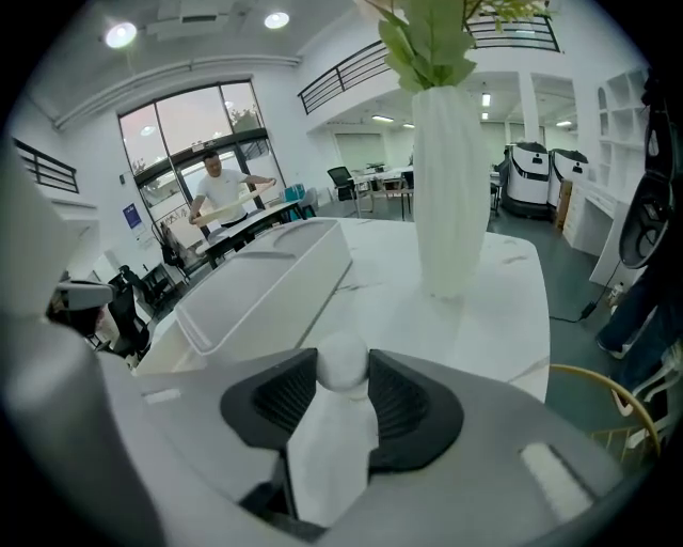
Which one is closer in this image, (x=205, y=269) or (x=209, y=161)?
(x=209, y=161)

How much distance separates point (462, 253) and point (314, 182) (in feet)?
17.67

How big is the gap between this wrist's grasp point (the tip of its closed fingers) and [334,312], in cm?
10.7

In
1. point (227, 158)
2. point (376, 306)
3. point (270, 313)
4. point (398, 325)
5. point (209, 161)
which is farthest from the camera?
point (227, 158)

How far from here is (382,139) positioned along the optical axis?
223.19 inches

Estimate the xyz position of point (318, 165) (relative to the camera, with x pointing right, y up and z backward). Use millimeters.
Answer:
(-811, 3341, -4529)

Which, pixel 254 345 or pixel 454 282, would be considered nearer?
pixel 254 345

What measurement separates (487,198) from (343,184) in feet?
9.34

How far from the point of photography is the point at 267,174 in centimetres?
380.2

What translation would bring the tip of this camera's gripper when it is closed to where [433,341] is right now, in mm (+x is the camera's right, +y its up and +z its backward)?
(97, -18, -35)

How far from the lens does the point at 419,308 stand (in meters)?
0.18

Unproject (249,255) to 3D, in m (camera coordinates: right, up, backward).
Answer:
(-0.161, 0.025, -0.249)

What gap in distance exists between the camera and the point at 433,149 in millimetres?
106

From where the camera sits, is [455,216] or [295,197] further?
[295,197]

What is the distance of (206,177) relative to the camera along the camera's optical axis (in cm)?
128.3

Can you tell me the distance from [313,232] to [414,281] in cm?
16.8

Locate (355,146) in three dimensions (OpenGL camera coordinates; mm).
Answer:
(444, 4672, -5192)

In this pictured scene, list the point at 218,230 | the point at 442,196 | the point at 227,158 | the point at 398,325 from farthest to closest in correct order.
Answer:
the point at 227,158, the point at 218,230, the point at 398,325, the point at 442,196

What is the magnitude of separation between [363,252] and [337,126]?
6438 millimetres

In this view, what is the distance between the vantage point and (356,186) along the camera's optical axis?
7.641 ft

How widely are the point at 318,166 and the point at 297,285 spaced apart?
5.55 meters

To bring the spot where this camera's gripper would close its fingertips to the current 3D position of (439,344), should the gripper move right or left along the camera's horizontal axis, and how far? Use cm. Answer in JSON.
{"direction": "right", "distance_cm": 10.1}

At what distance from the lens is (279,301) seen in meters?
0.16

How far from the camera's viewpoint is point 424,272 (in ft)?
0.59

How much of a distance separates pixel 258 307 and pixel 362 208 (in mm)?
3447

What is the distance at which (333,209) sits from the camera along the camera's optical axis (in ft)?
13.21
